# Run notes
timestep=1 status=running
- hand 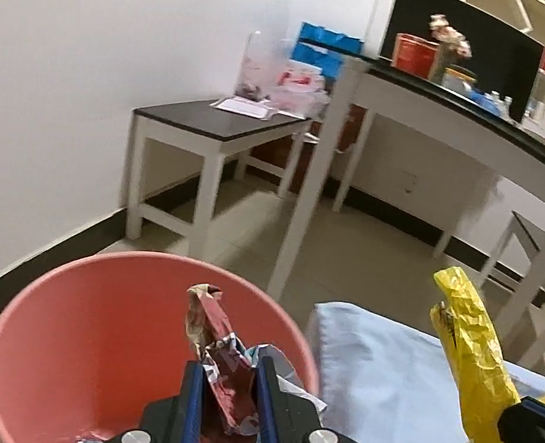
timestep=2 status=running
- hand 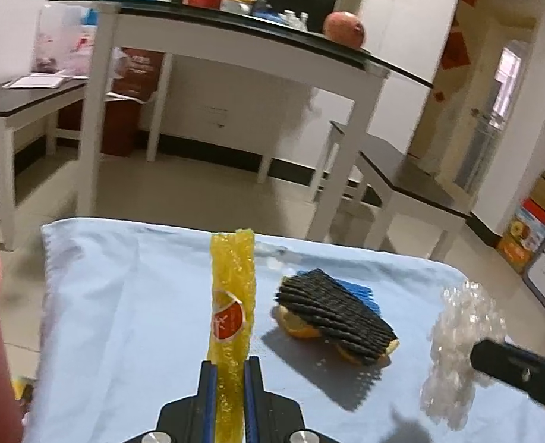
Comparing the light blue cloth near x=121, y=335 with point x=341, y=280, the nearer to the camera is the light blue cloth near x=121, y=335.
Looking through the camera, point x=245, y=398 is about 0.3 ft away.
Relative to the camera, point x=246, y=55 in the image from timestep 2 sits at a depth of 2.4 ft.
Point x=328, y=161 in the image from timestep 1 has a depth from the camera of 2.6 ft.
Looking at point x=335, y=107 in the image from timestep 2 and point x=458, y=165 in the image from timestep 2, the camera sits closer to point x=335, y=107 in the image from timestep 2.
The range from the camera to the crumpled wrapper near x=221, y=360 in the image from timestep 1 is 0.4 ft.
